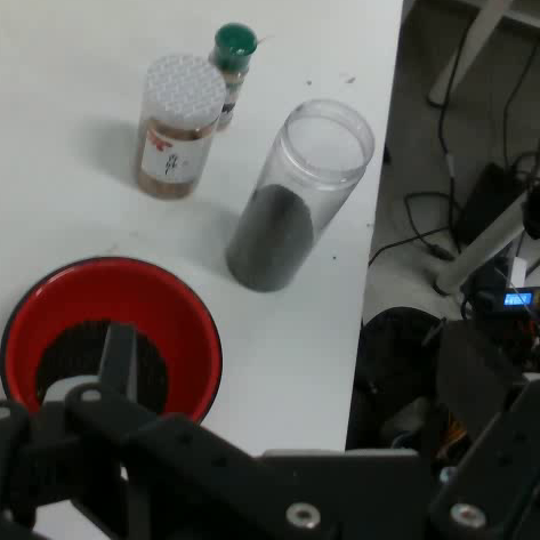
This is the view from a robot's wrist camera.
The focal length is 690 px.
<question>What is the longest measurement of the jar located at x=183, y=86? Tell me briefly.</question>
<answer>Looks like 0.126 m.</answer>
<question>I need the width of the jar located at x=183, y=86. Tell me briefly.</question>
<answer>It's about 0.058 m across.</answer>
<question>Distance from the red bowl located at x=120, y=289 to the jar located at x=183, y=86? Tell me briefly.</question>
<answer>Approximately 0.164 m.</answer>
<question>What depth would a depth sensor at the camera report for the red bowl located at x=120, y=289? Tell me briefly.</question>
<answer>It's roughly 0.535 m from the lens.</answer>
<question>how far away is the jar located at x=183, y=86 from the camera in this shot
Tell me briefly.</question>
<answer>0.533 m, roughly.</answer>
